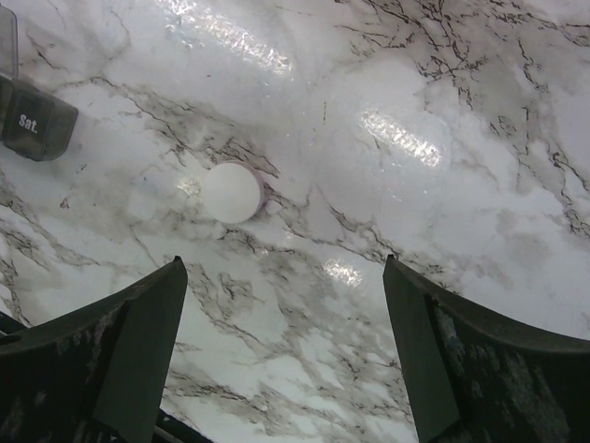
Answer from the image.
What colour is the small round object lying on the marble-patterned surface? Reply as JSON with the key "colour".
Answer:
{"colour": "white"}
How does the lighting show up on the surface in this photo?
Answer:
Overhead light makes bright, glary reflections on the shiny surface.
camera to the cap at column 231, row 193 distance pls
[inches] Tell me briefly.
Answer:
The cap at column 231, row 193 lies at roughly 9.1 in from the camera.
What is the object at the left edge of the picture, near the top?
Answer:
part of a weekly pill organizer
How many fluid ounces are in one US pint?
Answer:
There are 16 US fluid ounces in one US pint.
